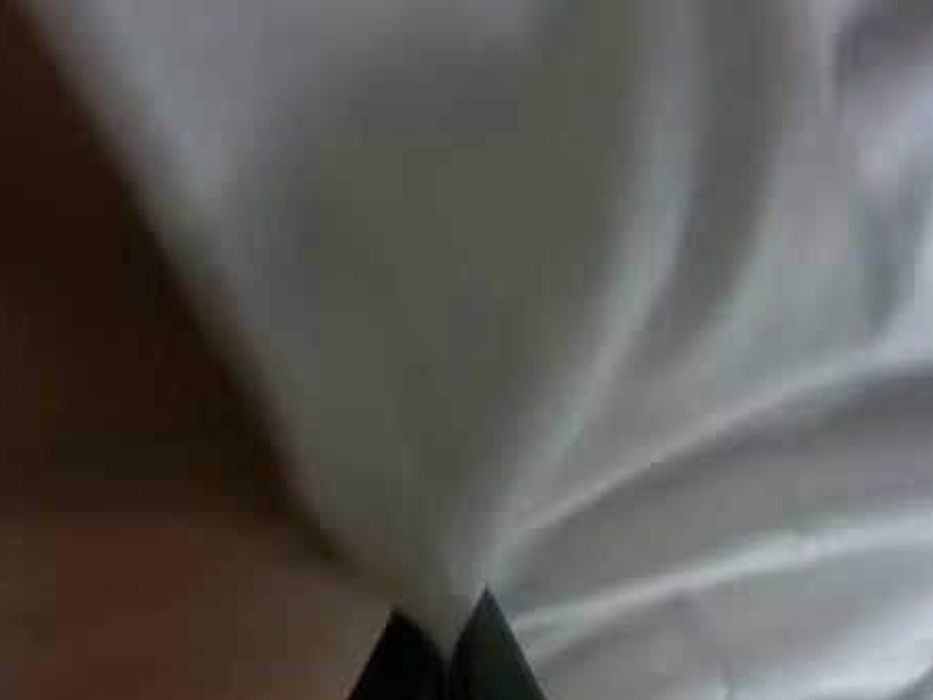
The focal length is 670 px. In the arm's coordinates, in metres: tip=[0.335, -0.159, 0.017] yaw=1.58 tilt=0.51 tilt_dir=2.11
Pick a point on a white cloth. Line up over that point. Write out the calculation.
White cloth: at (647, 265)
Where the gripper would land: (381, 531)
Offset right in the picture ≈ 0.053 m
Offset up in the picture ≈ 0.047 m
Picture right, in the arm's axes = (cos(yaw), sin(yaw)) = (cos(1.58), sin(1.58)) = (-0.009, 1.000)
Picture up, in the arm's axes = (-sin(yaw), cos(yaw)) = (-1.000, -0.009)
Move = offset right * picture right + offset up * picture up = 0.053 * (-0.009, 1.000) + 0.047 * (-1.000, -0.009) = (-0.047, 0.053) m
New position = tip + move = (0.335, -0.159) + (-0.047, 0.053) = (0.288, -0.106) m
Distance to move = sqrt((-0.047)^2 + 0.053^2) = 0.071 m
Already lined up (within 0.02 m)? 0.071 >= 0.02, so no
